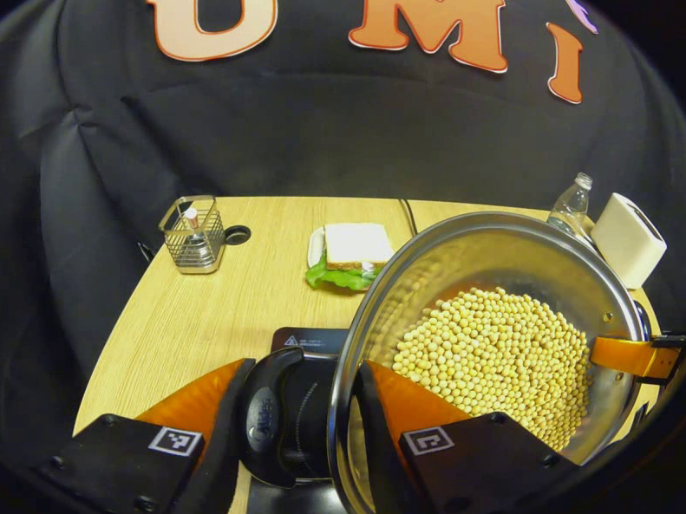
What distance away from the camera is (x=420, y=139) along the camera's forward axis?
0.528 metres

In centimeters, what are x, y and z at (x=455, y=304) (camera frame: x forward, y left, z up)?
(20.6, -9.1, -4.3)

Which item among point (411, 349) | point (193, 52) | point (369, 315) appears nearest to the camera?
point (369, 315)

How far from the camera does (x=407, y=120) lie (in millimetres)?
494

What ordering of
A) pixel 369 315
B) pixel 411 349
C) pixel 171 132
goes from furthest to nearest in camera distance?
pixel 171 132
pixel 411 349
pixel 369 315

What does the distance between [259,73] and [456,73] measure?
380mm

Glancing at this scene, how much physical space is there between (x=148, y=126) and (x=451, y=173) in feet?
2.396

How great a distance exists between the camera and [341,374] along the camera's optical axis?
111mm

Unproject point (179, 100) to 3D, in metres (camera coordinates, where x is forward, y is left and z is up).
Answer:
(0.431, 0.341, 0.385)

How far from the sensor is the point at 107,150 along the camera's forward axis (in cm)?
49.9

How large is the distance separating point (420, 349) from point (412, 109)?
50.6 centimetres

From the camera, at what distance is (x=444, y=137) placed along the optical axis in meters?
0.522

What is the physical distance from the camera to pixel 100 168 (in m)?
0.543

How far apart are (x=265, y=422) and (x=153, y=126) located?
70.3cm

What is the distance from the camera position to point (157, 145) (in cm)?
50.9

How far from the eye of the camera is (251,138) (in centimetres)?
52.1

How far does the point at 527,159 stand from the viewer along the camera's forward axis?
0.544 m

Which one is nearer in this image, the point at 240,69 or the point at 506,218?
the point at 506,218

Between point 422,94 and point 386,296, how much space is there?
1.596 feet

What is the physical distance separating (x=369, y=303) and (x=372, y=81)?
19.53 inches

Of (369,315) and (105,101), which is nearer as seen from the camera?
(369,315)

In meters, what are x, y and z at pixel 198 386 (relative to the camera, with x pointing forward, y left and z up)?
(0.096, 0.060, -0.065)

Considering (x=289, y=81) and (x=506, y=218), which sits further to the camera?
(x=289, y=81)
